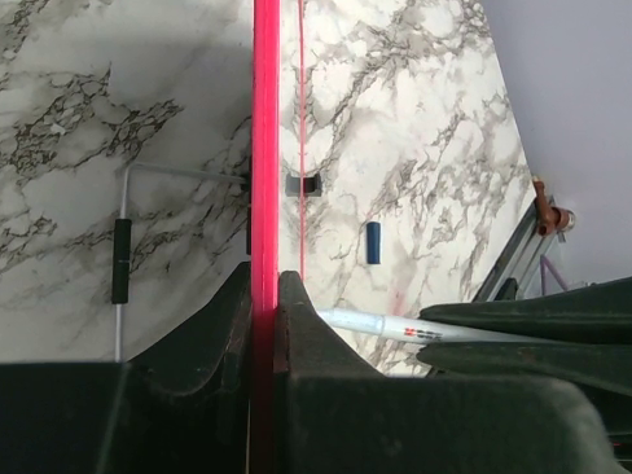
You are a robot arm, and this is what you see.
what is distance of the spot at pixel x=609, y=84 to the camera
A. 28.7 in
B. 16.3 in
A. 28.7 in
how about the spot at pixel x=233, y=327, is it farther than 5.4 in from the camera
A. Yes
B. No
B. No
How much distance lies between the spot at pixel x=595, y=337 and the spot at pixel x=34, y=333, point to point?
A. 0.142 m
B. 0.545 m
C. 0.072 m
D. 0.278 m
D. 0.278 m
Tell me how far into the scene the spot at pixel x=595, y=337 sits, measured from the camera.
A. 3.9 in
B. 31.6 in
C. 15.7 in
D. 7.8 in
D. 7.8 in
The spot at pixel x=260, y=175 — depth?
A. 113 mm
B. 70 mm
A. 113 mm
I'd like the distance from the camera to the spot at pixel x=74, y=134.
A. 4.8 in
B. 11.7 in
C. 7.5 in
B. 11.7 in
